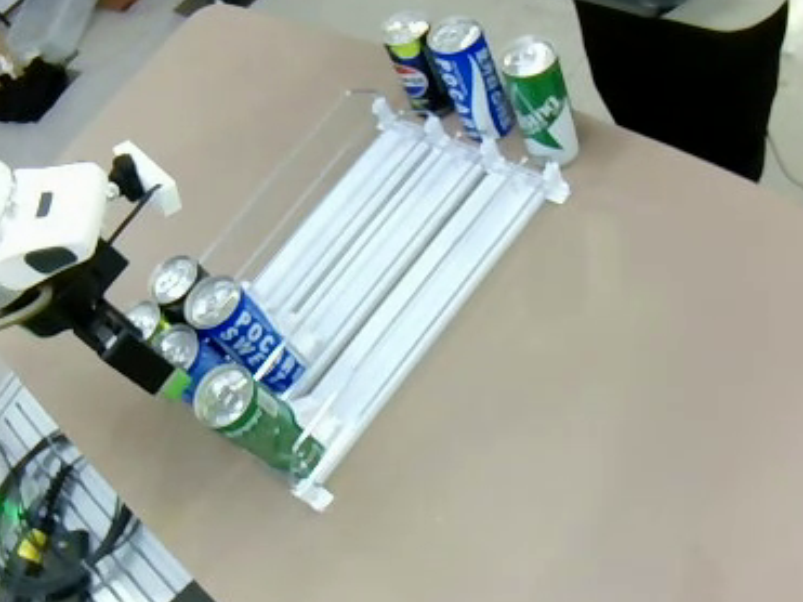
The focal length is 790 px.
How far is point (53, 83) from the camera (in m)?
2.812
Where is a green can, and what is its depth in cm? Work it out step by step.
Location: (232, 406)
Endpoints: (240, 445), (279, 398)
Apparent size = √((279 - 240)² + (445 - 398)²) = 61 px
True size ≈ 4.7 cm
Distance from the camera = focal length × true size / apparent size = 790 × 4.7 / 61 = 60.9 cm
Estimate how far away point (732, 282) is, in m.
0.629
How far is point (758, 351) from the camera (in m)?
0.599
